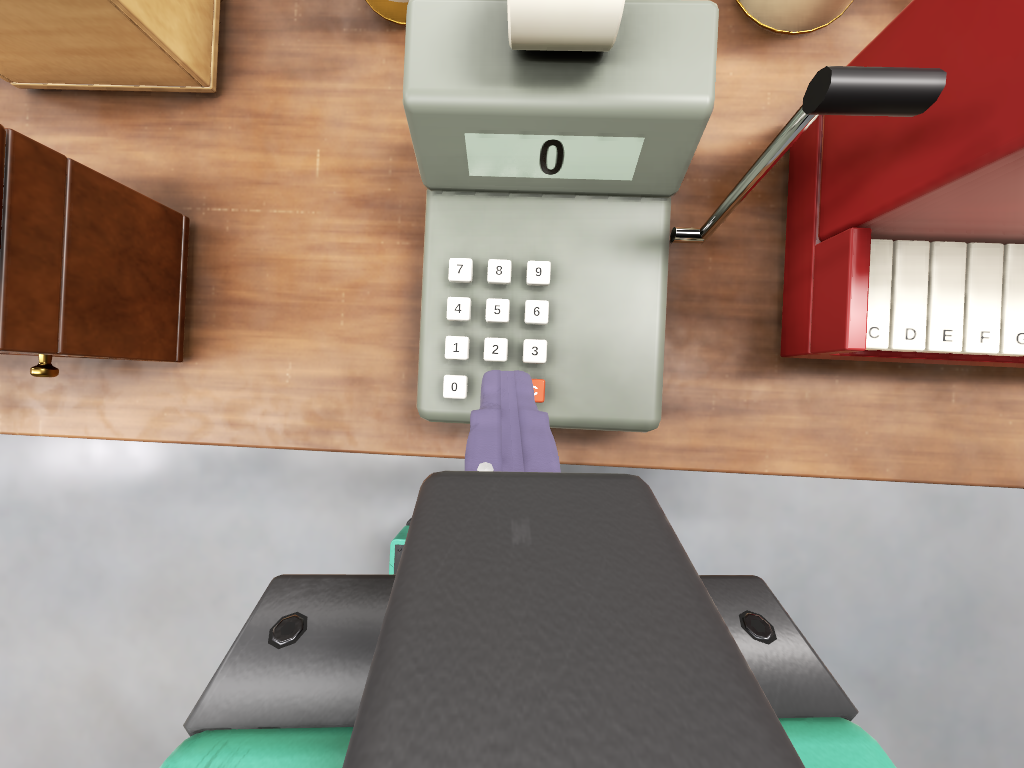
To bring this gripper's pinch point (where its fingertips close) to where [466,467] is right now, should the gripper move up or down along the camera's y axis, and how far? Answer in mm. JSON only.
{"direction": "down", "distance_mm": 22}

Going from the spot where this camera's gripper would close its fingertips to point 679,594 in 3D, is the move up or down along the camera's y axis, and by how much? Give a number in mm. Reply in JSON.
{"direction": "down", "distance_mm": 19}

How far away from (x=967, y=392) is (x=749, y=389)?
19.6cm

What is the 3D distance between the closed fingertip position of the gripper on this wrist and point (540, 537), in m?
0.130

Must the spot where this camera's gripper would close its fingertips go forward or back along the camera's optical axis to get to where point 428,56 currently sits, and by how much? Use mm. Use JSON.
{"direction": "forward", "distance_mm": 62}

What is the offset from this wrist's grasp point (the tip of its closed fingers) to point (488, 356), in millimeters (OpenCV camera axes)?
(-15, -22, 111)

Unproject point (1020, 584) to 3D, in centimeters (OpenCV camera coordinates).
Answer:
(160.3, 63.2, 115.7)

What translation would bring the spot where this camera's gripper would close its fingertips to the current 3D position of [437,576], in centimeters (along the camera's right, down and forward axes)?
(-0.4, 1.7, -13.4)

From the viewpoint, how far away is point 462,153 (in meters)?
0.259

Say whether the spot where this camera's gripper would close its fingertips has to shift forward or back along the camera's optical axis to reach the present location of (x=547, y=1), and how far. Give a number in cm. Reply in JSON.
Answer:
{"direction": "forward", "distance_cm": 1.9}

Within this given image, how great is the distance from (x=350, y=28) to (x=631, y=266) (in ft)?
1.184

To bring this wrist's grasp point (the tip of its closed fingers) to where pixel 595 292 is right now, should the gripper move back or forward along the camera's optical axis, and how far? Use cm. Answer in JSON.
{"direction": "forward", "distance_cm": 11.8}

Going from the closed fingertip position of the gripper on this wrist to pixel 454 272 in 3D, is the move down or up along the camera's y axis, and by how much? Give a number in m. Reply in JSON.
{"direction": "up", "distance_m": 0.087}

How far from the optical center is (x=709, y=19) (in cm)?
22.6

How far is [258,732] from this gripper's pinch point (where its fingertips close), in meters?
0.136

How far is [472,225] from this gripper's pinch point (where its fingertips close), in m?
0.178

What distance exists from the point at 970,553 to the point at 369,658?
1912 mm

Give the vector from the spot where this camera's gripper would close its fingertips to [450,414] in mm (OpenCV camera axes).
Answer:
(-46, 23, 123)

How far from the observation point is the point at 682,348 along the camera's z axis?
0.344m

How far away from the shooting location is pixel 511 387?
0.488 feet
